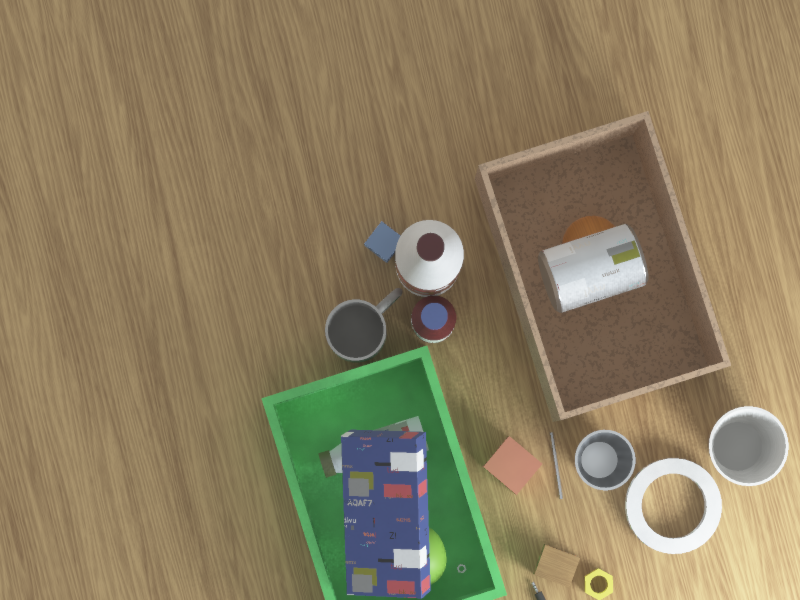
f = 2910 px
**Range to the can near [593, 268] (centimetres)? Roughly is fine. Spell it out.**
Three hundred twenty-eight centimetres

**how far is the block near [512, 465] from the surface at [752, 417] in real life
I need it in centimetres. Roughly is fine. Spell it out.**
Twenty-eight centimetres

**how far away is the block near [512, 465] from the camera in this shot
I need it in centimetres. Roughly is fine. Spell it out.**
Three hundred thirty-seven centimetres

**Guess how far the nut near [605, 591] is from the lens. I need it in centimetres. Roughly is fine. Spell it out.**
Three hundred thirty-nine centimetres

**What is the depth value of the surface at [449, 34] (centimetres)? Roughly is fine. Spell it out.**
Three hundred forty-four centimetres

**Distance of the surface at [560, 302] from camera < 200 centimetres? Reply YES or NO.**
NO

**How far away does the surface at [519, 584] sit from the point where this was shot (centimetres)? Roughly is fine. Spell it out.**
Three hundred forty-one centimetres

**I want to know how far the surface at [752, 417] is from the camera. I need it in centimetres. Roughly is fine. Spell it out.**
Three hundred thirty-six centimetres

